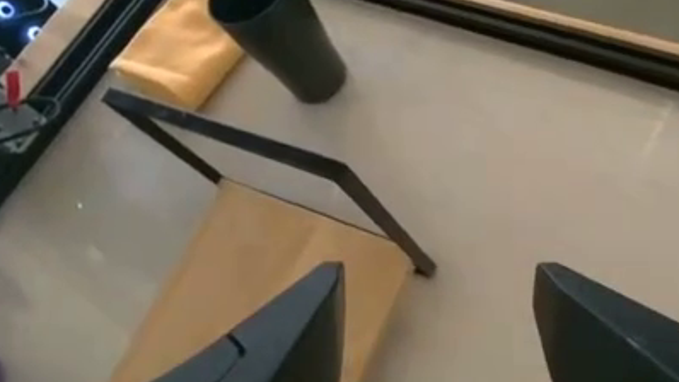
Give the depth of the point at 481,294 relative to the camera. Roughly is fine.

Approx. 41 centimetres.

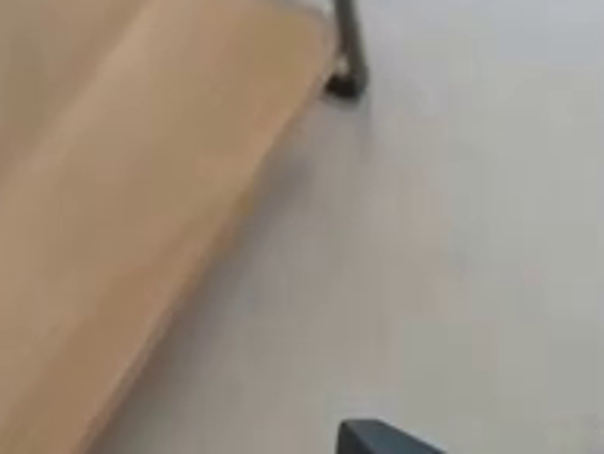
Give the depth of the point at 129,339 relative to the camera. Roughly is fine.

Approx. 36 centimetres.

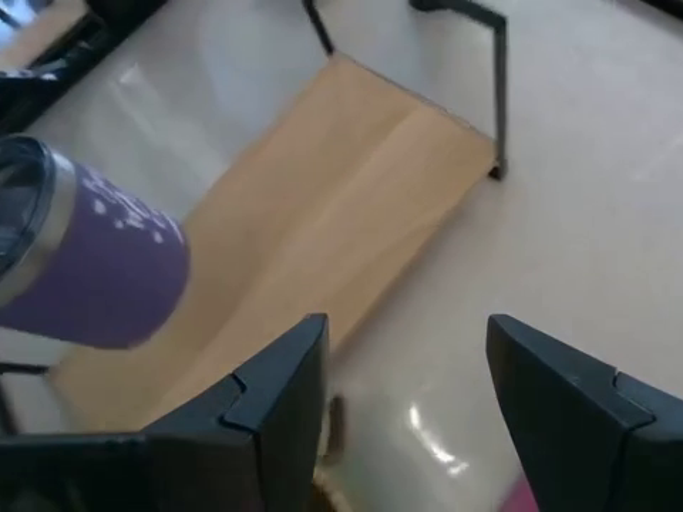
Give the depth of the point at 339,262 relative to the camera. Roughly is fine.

Approx. 37 centimetres.

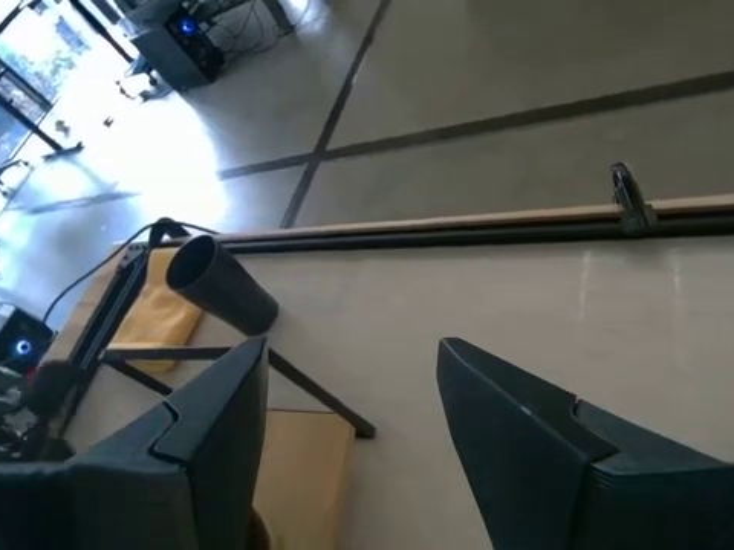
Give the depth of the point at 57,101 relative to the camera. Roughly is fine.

Approx. 437 centimetres.

